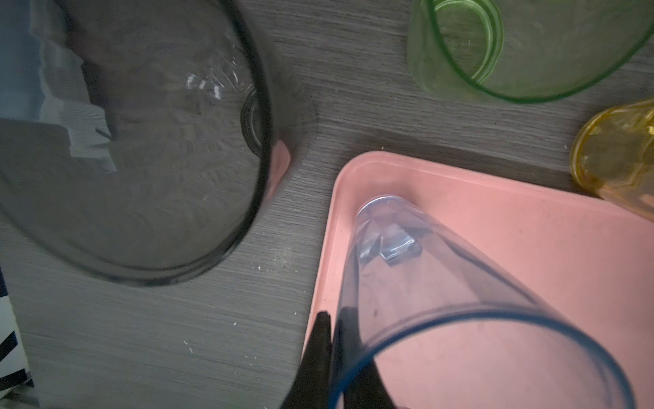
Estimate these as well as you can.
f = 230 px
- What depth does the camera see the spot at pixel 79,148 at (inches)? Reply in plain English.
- Its depth is about 7.3 in.
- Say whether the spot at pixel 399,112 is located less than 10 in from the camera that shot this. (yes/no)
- Yes.
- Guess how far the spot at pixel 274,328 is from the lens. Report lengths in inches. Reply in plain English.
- Its depth is about 9.5 in.
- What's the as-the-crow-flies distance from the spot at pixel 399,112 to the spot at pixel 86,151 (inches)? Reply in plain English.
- The distance is about 10.2 in.
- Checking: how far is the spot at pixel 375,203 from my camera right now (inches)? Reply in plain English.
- 7.5 in from the camera.
